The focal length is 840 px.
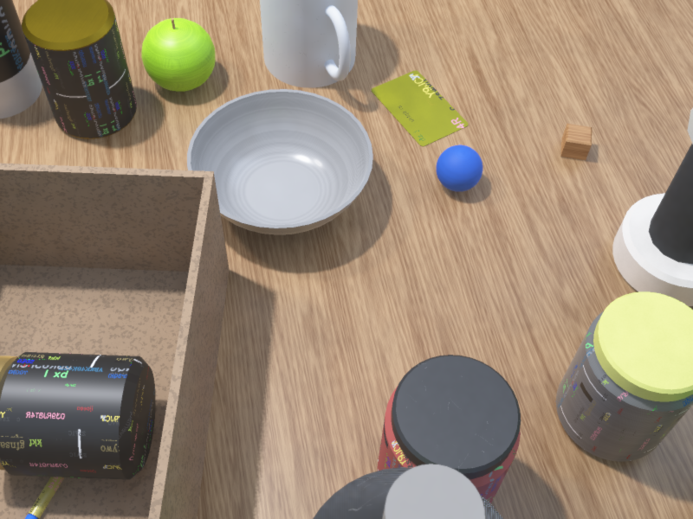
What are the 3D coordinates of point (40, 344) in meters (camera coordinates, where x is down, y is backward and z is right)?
(0.064, -0.626, -0.229)

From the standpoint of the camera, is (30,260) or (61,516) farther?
(30,260)

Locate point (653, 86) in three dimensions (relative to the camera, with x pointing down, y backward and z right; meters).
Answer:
(-0.168, -0.808, 0.297)

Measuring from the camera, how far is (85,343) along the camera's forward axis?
62.7cm

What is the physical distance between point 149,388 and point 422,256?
246 mm

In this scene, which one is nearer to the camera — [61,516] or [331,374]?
[61,516]

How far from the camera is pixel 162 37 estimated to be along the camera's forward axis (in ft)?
2.43

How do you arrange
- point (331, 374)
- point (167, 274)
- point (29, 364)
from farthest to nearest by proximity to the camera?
point (167, 274) → point (331, 374) → point (29, 364)

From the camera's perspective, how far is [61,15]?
2.224ft

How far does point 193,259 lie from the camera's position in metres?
0.53

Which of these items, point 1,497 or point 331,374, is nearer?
point 1,497

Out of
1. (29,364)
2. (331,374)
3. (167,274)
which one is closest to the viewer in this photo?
(29,364)

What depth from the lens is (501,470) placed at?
48.9 centimetres

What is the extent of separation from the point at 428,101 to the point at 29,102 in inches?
14.52

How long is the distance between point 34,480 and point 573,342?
402 millimetres

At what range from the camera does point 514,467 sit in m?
0.58

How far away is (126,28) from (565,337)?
52.2cm

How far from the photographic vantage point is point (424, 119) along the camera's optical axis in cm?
77.3

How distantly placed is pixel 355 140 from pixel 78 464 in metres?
0.34

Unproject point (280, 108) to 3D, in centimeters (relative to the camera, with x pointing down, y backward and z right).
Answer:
(-13.2, -72.8, -5.8)

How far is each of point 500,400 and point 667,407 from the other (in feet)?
0.35

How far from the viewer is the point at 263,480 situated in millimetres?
574

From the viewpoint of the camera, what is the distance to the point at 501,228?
703mm
